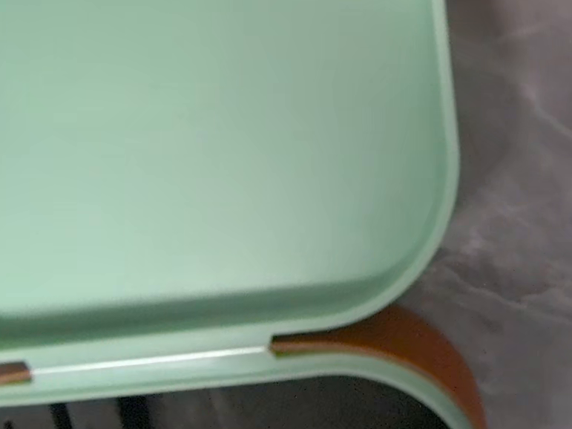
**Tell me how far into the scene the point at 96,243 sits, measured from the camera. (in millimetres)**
96 millimetres

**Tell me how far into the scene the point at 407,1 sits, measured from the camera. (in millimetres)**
80 millimetres

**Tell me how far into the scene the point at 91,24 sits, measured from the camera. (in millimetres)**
88 millimetres

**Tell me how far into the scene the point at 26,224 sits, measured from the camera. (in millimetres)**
97 millimetres

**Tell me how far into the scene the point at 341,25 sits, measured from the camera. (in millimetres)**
82 millimetres

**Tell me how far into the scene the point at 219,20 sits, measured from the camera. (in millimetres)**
85 millimetres

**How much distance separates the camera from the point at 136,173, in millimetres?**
92 millimetres

